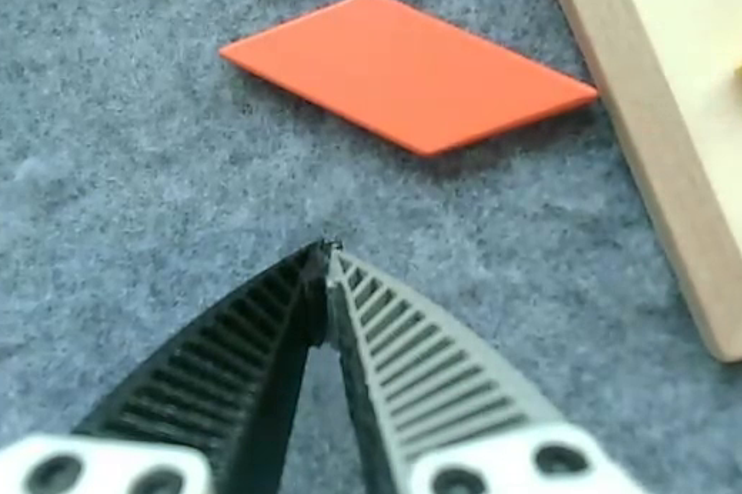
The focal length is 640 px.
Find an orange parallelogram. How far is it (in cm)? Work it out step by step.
Location: (417, 80)
Opposite edges: (381, 135), (433, 17)
Span in the image = √((433 - 381)² + (135 - 17)²) = 129 px
True span ≈ 2.5 cm
Depth = focal length · true span / span in the image = 640 · 2.5 / 129 = 12.4 cm
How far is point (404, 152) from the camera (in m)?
0.132
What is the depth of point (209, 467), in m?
0.073
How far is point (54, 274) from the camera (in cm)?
14.3
